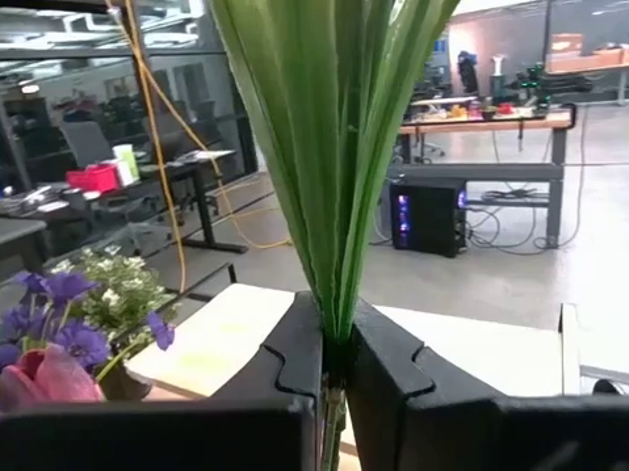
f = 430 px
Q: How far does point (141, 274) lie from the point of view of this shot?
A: 57.1 cm
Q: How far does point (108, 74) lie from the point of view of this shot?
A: 387.9 cm
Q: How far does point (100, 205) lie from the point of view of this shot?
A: 230.6 cm
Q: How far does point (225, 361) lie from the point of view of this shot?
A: 43.2 cm
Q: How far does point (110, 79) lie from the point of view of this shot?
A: 390.3 cm
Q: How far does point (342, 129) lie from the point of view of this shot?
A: 8.6 cm
